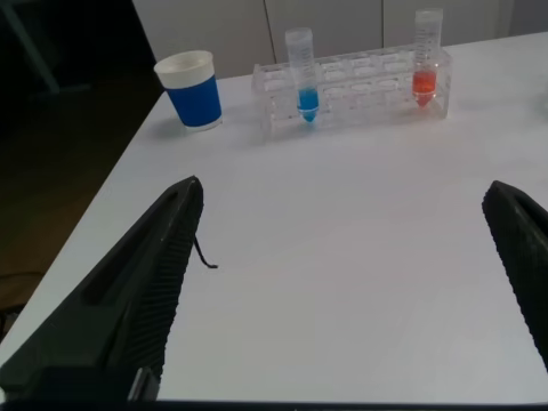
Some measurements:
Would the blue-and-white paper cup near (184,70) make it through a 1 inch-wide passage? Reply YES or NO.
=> NO.
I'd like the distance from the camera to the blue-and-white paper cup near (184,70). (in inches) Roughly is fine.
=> Maybe 18 inches.
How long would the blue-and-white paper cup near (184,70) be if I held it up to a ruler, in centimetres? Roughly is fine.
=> Probably 11 centimetres.
